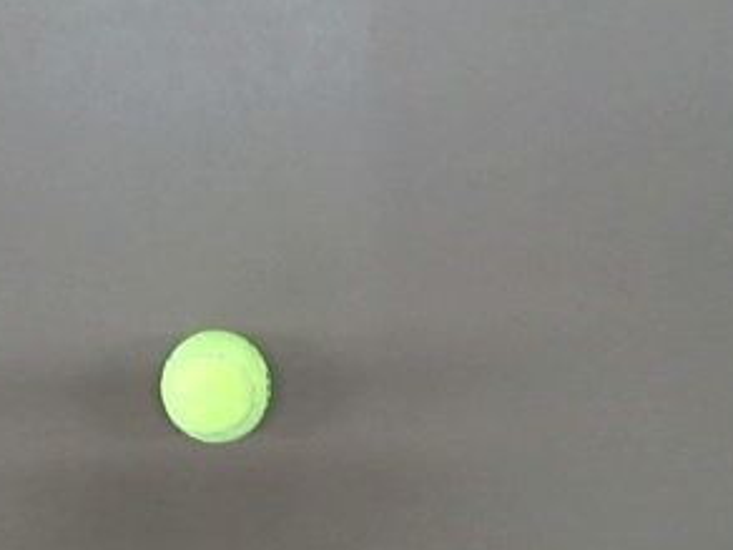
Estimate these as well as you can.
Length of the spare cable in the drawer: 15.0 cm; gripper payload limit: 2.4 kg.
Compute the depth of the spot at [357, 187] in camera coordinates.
60.1 cm
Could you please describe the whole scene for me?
A single bright yellow-green ball, which looks like a tennis ball, rests on a plain grey-brown surface. It sits towards the lower left, with soft shadows around it. The rest of the surface is empty.
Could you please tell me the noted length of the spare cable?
15.0 cm
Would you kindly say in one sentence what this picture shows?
The picture shows a yellow-green ball on an otherwise bare grey surface.
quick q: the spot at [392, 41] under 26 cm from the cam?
No
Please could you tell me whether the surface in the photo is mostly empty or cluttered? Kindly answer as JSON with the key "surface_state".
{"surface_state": "mostly empty"}
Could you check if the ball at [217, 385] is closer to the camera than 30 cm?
No
